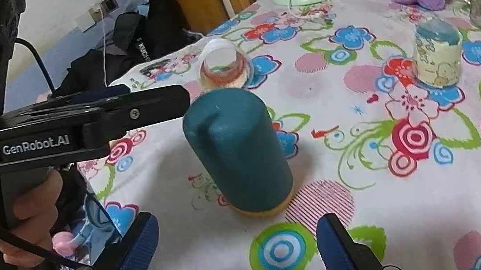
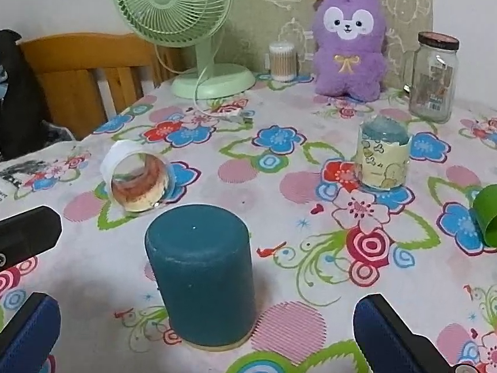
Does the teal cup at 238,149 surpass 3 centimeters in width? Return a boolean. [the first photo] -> True
